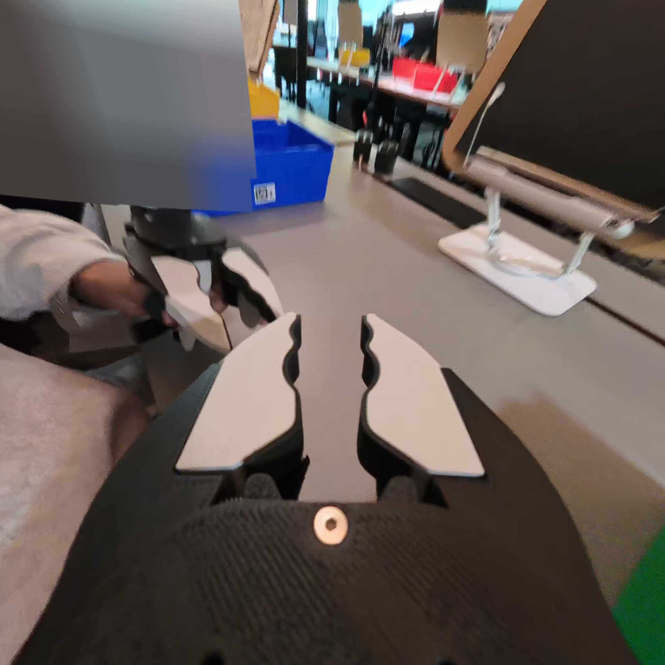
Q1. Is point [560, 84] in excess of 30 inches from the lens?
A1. No

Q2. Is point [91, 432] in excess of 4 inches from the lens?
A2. Yes

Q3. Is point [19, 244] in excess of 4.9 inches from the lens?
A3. Yes

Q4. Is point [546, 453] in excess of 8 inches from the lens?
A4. Yes

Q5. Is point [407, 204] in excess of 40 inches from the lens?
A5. No

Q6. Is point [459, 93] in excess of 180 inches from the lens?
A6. No

